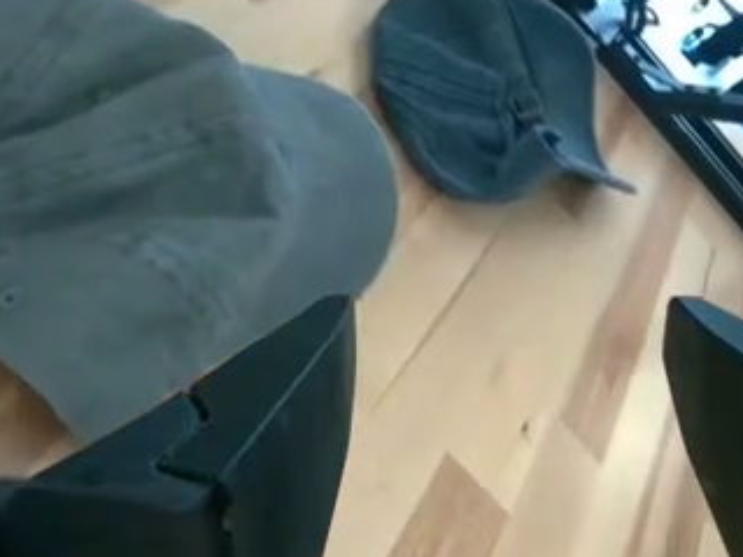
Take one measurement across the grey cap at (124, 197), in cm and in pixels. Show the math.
True size ~ 15.4 cm
Edges: (36, 390), (202, 28)
Apparent size = sqrt((202 - 36)**2 + (390 - 28)**2) = 398 px
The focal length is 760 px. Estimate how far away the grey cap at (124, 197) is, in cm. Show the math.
Depth = focal length * true size / apparent size = 760 * 15.4 / 398 = 29.4 cm
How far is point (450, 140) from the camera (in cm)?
48.3
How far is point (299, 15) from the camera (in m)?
0.47
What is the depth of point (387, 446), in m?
0.37
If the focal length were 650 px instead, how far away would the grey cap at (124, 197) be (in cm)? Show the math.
Depth = focal length * true size / apparent size = 650 * 15.4 / 398 = 25.2 cm
